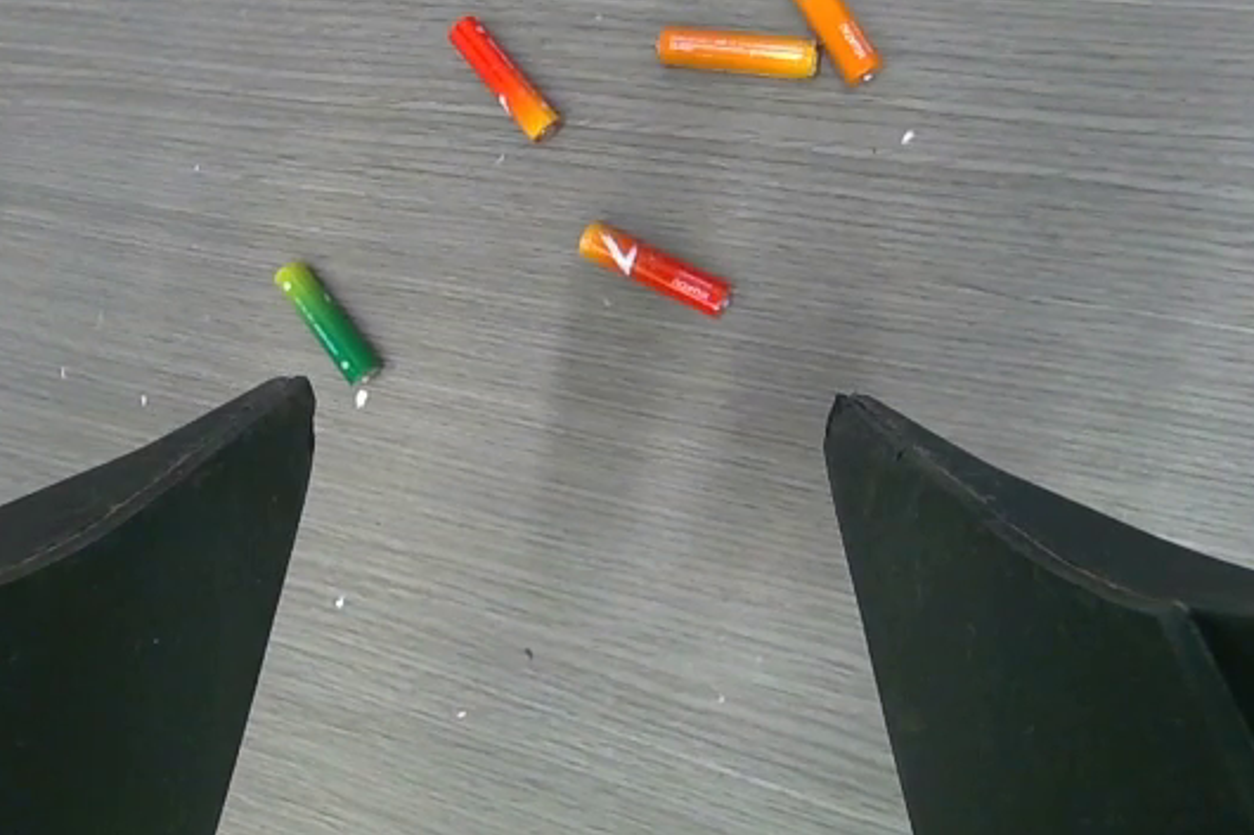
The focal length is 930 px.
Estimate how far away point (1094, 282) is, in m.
0.227
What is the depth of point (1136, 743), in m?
0.067
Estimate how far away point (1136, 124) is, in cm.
22.6
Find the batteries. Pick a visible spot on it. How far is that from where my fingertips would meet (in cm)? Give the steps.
Where the fingertips would meet: at (566, 406), depth ≈ 14.9 cm
Batteries: at (654, 270), depth ≈ 24.8 cm
Forward = object depth - fingertip depth = 24.8 - 14.9 = 9.9 cm
Right of the fingertips ≈ 2.2 cm
Down from the fingertips ≈ -2.4 cm
Total distance = √(forward² + right² + down²) = √(9.9² + 2.2² + (-2.4)²) = 10.4 cm
